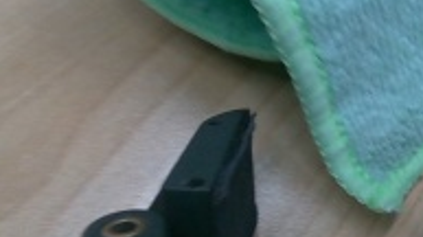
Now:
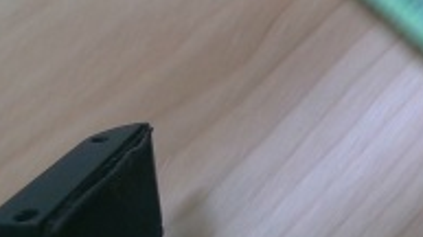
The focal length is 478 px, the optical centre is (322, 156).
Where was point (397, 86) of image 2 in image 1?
hidden
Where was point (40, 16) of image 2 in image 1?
out of view
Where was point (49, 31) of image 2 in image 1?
out of view
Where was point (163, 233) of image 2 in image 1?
on the gripper
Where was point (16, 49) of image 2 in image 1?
out of view
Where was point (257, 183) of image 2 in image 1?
out of view
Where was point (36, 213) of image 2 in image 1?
on the gripper
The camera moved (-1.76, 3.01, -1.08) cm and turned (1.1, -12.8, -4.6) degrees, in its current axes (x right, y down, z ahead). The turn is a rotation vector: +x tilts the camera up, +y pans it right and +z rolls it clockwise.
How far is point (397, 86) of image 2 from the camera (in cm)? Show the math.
In image 1: hidden, so can't triangulate
Depth ≈ 12.3 cm
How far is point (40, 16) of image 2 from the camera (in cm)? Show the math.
In image 1: out of view, so can't triangulate
Depth ≈ 13.6 cm
